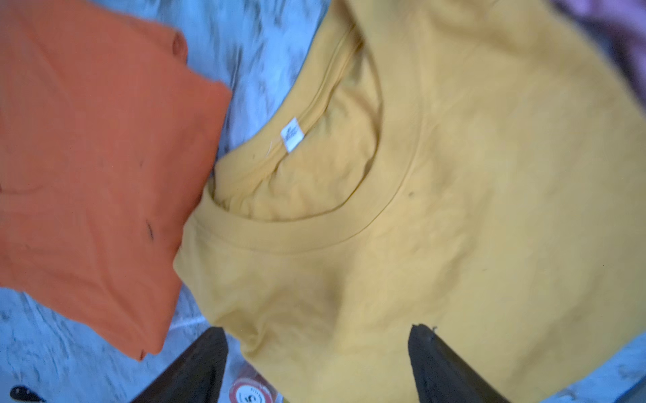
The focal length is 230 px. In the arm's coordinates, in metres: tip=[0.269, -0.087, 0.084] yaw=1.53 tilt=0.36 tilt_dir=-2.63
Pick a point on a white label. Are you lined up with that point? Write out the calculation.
White label: at (292, 135)
Going straight down, the gripper lands at: (335, 277)
Error right in the picture: about -0.029 m
Error up in the picture: about 0.085 m
Picture right, in the arm's axes = (cos(yaw), sin(yaw)) = (cos(1.53), sin(1.53)) = (0.041, 0.999)
Picture up, in the arm's axes = (-sin(yaw), cos(yaw)) = (-0.999, 0.041)
Move = error right * picture right + error up * picture up = -0.029 * (0.041, 0.999) + 0.085 * (-0.999, 0.041) = (-0.086, -0.025) m
Target = tip + move = (0.269, -0.087) + (-0.086, -0.025) = (0.183, -0.112) m
Length of the move = sqrt((-0.086)^2 + (-0.025)^2) = 0.090 m
Lined up (within 0.02 m)? 0.090 >= 0.02, so no
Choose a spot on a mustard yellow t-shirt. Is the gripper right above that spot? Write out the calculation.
Mustard yellow t-shirt: at (452, 206)
Going straight down, the gripper lands at: (335, 277)
Error right in the picture: about 0.064 m
Error up in the picture: about 0.045 m
Picture right, in the arm's axes = (cos(yaw), sin(yaw)) = (cos(1.53), sin(1.53)) = (0.041, 0.999)
Picture up, in the arm's axes = (-sin(yaw), cos(yaw)) = (-0.999, 0.041)
Move = error right * picture right + error up * picture up = 0.064 * (0.041, 0.999) + 0.045 * (-0.999, 0.041) = (-0.042, 0.066) m
Target = tip + move = (0.269, -0.087) + (-0.042, 0.066) = (0.227, -0.021) m
Length of the move = sqrt((-0.042)^2 + 0.066^2) = 0.078 m
Lined up (within 0.02 m)? 0.078 >= 0.02, so no
